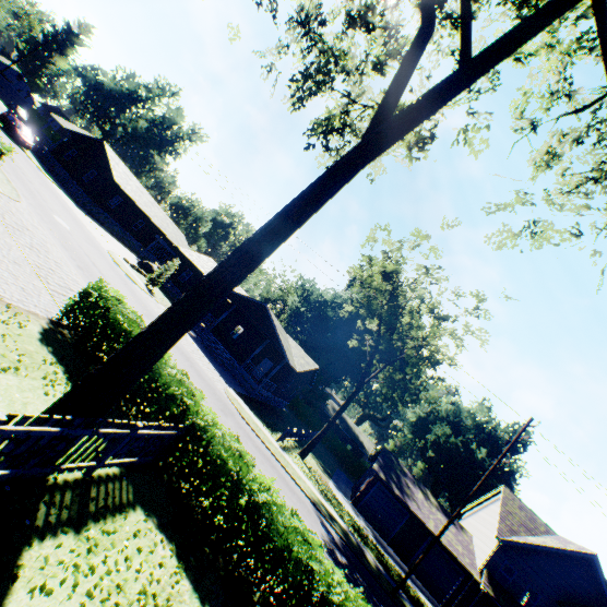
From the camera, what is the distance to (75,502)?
616cm

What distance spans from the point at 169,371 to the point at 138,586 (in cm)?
503

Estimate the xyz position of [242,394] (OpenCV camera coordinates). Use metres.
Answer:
(-4.92, 7.34, 28.87)

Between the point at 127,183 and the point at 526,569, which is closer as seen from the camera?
the point at 526,569

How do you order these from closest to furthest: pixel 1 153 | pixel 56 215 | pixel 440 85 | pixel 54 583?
1. pixel 54 583
2. pixel 440 85
3. pixel 1 153
4. pixel 56 215

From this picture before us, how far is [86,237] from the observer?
25705 millimetres

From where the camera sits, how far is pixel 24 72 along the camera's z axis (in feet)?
233

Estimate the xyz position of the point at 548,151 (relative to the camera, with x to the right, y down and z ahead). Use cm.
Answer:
(718, -448, 997)

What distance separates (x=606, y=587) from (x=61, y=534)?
38266mm

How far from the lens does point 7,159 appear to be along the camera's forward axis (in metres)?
23.7

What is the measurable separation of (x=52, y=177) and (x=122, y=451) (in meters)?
39.1

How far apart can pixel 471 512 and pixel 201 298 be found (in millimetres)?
42680

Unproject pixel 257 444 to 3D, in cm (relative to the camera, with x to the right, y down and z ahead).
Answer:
(-257, 780, 1983)

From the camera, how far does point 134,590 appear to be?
582 cm

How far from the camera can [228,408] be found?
68.2ft

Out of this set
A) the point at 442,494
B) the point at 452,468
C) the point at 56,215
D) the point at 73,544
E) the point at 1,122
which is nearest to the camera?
the point at 73,544

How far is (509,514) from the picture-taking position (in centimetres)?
3176

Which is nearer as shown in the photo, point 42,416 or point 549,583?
point 42,416

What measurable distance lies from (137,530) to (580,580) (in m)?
36.2

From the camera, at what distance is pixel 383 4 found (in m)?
8.86

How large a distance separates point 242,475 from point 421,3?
12.3 metres

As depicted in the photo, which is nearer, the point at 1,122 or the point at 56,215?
the point at 56,215

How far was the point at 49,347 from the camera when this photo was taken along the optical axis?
9346 mm
